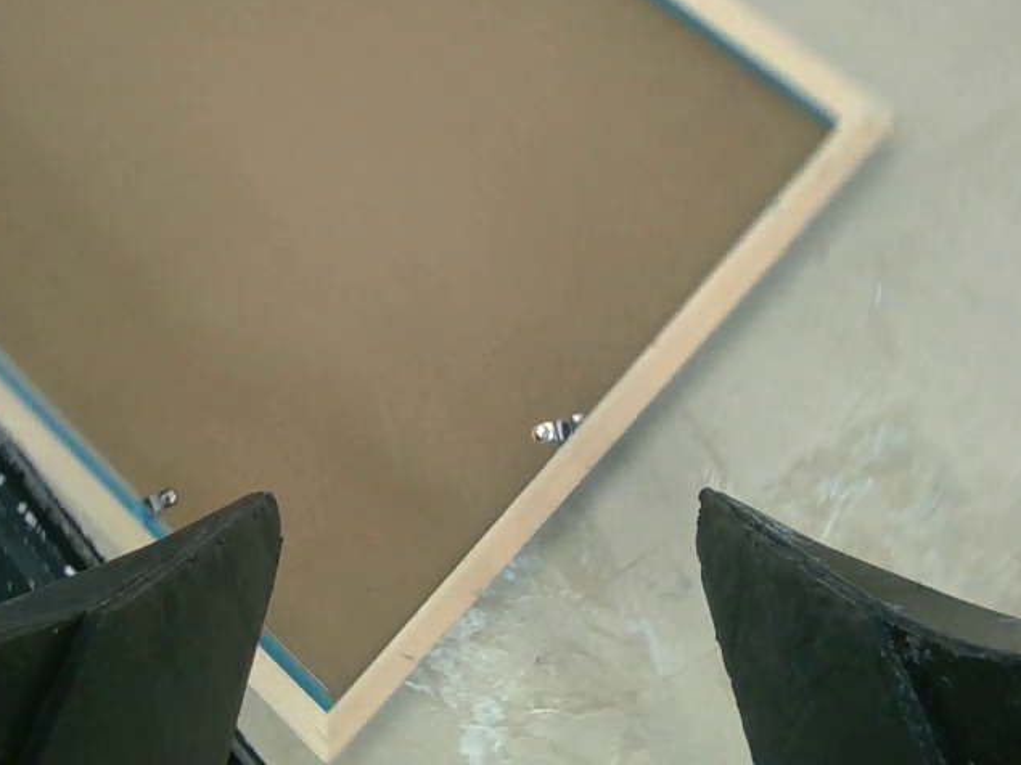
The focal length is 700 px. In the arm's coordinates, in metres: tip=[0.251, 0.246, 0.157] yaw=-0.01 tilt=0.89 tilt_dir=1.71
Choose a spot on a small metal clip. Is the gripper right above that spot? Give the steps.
Small metal clip: at (555, 431)
Going straight down, the gripper lands at: (551, 475)
Error right in the picture ≈ 0.002 m
Error up in the picture ≈ 0.018 m
Picture right, in the arm's axes = (cos(yaw), sin(yaw)) = (cos(-0.01), sin(-0.01)) = (1.000, -0.010)
Picture up, in the arm's axes = (-sin(yaw), cos(yaw)) = (0.010, 1.000)
Move = error right × picture right + error up × picture up = 0.002 × (1.000, -0.010) + 0.018 × (0.010, 1.000) = (0.002, 0.018) m
New position = tip + move = (0.251, 0.246) + (0.002, 0.018) = (0.253, 0.264) m
Length of the move = √(0.002² + 0.018²) = 0.018 m
Lined up (within 0.02 m)? 0.018 < 0.02, so yes
